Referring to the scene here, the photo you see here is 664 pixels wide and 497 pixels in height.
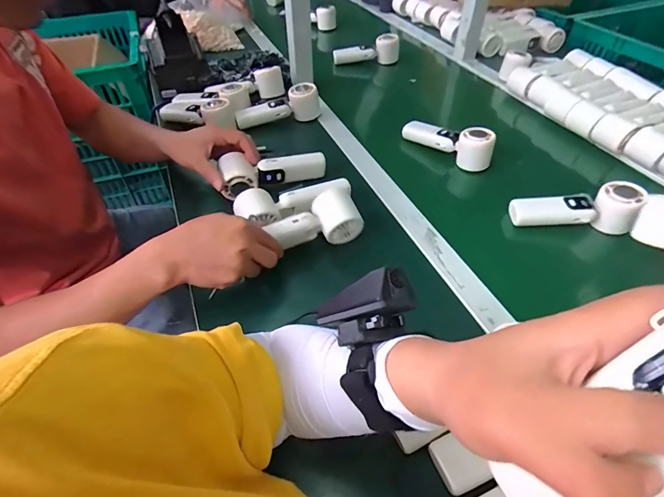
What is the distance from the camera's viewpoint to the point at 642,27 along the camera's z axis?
46.09 inches

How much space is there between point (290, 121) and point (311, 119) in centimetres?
4.3

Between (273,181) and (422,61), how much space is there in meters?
0.786

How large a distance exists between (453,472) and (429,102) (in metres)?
1.018

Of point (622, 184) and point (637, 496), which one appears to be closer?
point (637, 496)

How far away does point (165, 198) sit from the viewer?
3.656 ft

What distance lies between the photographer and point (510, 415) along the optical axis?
5.34 inches

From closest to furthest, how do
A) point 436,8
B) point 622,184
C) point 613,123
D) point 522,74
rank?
1. point 622,184
2. point 613,123
3. point 522,74
4. point 436,8

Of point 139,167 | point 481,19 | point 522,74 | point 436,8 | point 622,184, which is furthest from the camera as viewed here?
point 436,8

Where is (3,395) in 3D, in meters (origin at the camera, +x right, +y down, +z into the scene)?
(-0.139, 0.062, 0.160)

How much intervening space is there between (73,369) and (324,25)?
3.955ft

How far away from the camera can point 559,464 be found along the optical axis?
11.8 cm

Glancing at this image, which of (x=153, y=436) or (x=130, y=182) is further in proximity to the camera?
(x=130, y=182)

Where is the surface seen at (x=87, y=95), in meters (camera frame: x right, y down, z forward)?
(-0.410, -0.256, 0.633)

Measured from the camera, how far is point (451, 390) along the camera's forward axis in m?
0.168

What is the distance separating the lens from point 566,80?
2.549ft

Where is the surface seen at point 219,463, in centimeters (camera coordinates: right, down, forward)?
(-6.7, 12.7, 22.4)

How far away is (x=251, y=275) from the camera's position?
446 mm

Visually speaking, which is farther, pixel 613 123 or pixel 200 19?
pixel 200 19

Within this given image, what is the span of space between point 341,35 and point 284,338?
122.2cm

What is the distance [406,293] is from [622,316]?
4.32 inches

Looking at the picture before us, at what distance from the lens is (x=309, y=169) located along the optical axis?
604mm

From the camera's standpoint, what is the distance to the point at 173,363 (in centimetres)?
21.8
